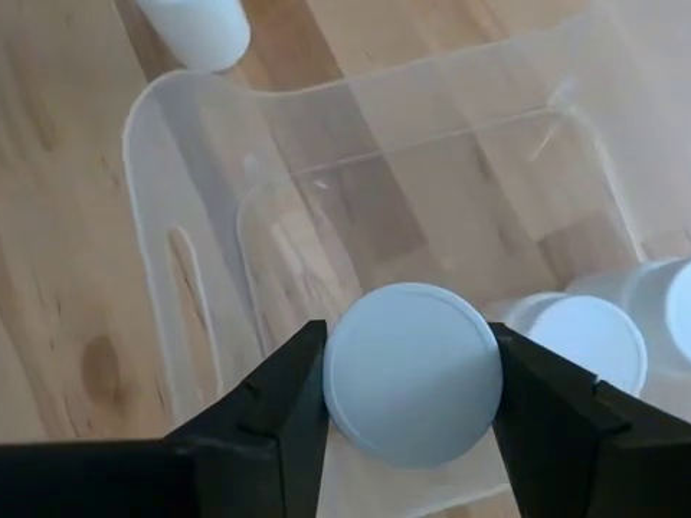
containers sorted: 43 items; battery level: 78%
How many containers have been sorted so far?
So far, 43 items have been sorted.
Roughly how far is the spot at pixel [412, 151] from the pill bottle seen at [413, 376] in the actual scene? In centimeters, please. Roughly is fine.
15
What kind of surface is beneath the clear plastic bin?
The bin is on a wooden surface with a visible grain.
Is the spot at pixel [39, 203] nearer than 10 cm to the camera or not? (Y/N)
N
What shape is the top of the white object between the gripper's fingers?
It is round, like a flat disc.
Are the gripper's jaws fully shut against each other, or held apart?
They are held apart, with a white object between them.
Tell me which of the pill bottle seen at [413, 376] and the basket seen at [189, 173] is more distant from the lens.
basket
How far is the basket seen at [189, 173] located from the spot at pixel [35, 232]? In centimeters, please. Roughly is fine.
8
